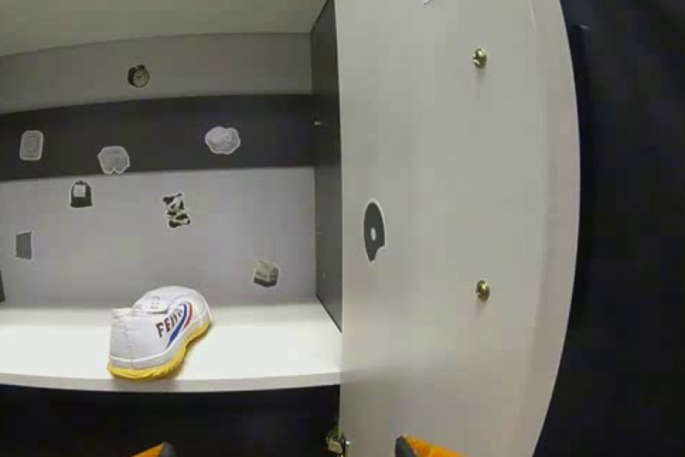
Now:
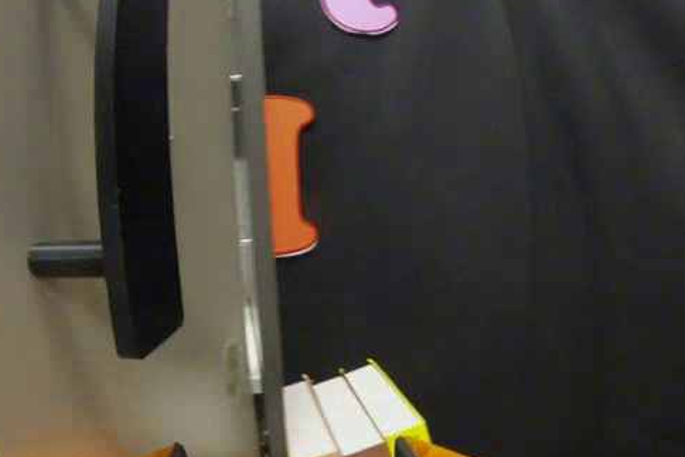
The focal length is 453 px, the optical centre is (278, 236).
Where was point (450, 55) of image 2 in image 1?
hidden
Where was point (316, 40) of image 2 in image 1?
hidden
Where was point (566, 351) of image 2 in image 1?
[585, 352]
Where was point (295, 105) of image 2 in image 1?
hidden
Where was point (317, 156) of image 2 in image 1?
hidden
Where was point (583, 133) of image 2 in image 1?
[611, 154]
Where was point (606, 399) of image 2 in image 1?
[618, 397]
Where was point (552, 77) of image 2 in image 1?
[585, 99]
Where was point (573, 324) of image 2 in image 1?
[593, 328]
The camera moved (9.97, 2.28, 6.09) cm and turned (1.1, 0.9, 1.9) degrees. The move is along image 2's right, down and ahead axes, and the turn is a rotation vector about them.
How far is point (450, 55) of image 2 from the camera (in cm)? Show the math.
Match in image 1: hidden, so can't triangulate
Depth ≈ 84.5 cm
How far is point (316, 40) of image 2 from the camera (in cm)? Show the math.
Match in image 1: hidden, so can't triangulate
Depth ≈ 81.2 cm
